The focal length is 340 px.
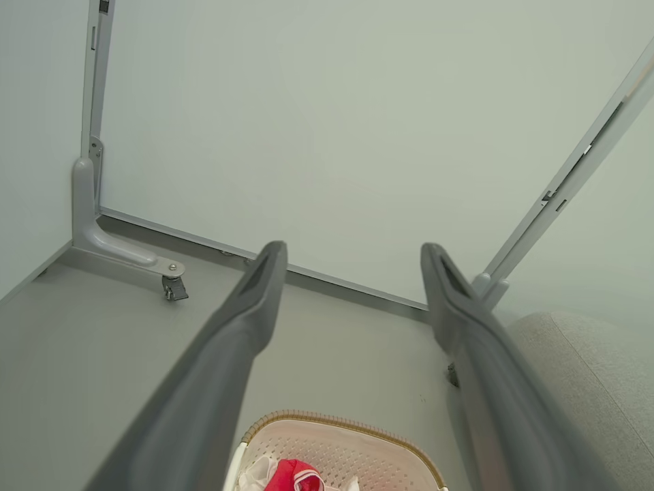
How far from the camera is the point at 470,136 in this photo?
2.247ft

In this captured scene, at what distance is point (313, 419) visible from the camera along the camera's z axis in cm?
46.9

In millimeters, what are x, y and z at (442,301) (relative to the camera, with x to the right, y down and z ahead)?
(30, 14, 84)

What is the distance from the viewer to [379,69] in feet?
2.02

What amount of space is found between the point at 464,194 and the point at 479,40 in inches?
12.48

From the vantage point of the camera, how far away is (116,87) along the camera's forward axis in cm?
62.7

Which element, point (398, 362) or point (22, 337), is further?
point (398, 362)

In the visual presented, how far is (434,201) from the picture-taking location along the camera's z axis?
30.16 inches

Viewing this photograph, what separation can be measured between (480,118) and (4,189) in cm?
80.2

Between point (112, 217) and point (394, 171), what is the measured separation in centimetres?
65.1

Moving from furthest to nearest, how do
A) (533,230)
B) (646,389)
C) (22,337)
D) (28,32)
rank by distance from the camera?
1. (533,230)
2. (22,337)
3. (646,389)
4. (28,32)

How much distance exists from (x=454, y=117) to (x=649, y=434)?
1.986ft

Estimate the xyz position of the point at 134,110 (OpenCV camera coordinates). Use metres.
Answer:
(-0.375, -0.265, 0.651)

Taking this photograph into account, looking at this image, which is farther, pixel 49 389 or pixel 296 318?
pixel 296 318

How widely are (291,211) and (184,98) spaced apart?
1.030ft

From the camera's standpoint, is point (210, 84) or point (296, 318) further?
point (296, 318)

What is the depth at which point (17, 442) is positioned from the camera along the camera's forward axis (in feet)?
1.49

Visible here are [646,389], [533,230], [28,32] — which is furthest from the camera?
[533,230]

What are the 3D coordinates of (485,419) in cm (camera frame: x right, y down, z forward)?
(3.1, 3.4, 6.4)

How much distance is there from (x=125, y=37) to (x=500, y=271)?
38.86 inches

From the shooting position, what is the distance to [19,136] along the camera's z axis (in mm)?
429

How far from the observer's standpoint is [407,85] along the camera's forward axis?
0.63m

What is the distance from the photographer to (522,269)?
880mm
